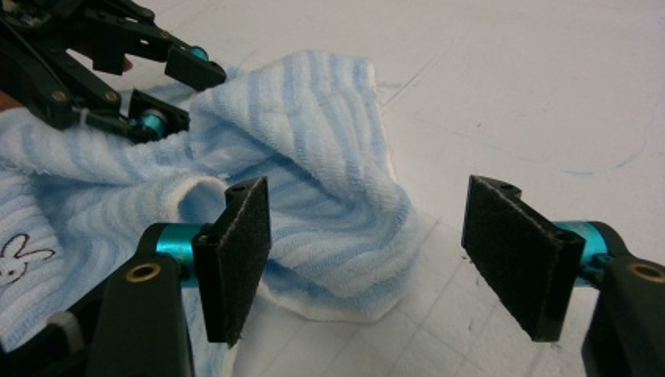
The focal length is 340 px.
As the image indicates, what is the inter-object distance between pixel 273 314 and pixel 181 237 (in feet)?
0.288

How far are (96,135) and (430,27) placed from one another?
25.4 centimetres

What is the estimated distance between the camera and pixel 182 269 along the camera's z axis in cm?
7.2

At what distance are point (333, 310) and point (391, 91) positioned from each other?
6.08 inches

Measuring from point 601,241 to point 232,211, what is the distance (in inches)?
3.19

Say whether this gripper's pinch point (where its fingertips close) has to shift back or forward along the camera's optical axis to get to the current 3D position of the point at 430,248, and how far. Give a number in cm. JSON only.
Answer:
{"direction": "forward", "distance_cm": 4.5}

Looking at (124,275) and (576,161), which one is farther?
(576,161)

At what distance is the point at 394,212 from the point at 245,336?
0.272 feet

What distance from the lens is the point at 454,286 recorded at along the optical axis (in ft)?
0.478

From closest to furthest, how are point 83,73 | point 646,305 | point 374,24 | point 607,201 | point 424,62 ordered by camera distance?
point 646,305
point 607,201
point 83,73
point 424,62
point 374,24

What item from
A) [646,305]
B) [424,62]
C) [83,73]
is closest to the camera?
[646,305]

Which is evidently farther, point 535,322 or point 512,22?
point 512,22

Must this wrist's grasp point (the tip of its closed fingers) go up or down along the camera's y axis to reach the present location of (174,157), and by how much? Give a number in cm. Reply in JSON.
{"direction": "up", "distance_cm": 2.3}

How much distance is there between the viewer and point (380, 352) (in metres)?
0.134

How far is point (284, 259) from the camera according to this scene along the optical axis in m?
0.134

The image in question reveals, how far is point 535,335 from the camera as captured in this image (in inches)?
2.87

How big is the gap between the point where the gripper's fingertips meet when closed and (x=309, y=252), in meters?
0.027

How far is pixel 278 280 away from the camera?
15.6 cm

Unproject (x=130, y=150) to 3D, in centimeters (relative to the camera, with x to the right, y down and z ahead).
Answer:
(-10.8, -2.0, 18.2)

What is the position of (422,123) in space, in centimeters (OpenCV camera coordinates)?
(5.6, -4.0, 21.1)

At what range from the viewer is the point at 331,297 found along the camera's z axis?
0.489 feet

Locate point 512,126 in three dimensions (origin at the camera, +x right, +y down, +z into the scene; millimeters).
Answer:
(105, -36, 197)

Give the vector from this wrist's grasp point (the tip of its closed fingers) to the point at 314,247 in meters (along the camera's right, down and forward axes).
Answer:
(-0.015, 0.015, 0.012)

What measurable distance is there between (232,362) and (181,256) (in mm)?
87

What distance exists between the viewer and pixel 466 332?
5.26 inches

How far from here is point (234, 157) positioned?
181 mm
